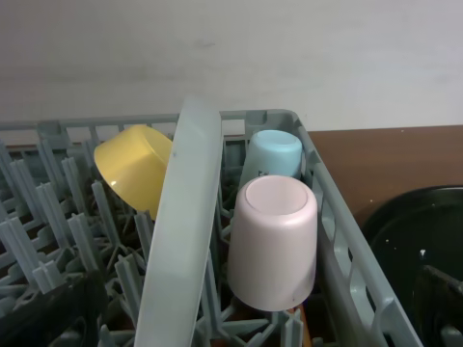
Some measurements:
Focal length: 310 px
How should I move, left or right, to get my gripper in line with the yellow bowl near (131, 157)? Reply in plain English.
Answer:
From what I can see, left.
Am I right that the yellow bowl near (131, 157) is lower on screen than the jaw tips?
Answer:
No.
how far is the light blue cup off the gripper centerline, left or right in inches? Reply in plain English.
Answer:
It's 0.5 inches to the right.
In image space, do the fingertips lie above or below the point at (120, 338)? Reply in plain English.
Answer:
The fingertips appear above the point at (120, 338) in the image.
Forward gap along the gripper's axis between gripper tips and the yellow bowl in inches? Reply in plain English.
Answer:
Around 7.7 inches to go.
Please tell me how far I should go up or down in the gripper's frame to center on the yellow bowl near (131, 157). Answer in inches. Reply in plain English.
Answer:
Go 1.7 inches down.
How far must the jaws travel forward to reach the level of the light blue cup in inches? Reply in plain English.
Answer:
Around 9.1 inches forward.
